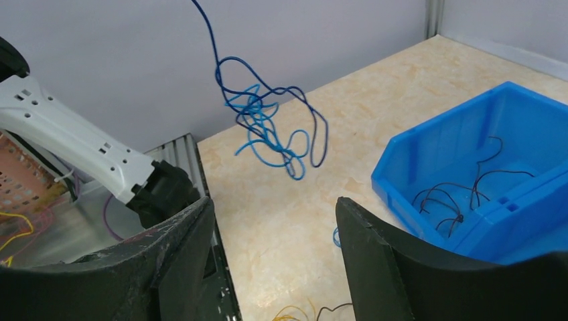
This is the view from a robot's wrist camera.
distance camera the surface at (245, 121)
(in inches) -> Approximately 28.3 inches.
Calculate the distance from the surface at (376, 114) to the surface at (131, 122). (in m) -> Approximately 0.557 meters.
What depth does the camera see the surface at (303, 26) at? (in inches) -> Approximately 27.0 inches.
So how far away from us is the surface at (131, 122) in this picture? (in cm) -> Approximately 67.5 centimeters.
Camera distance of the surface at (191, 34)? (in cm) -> Approximately 61.1 centimeters.
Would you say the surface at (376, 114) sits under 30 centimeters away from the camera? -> No.
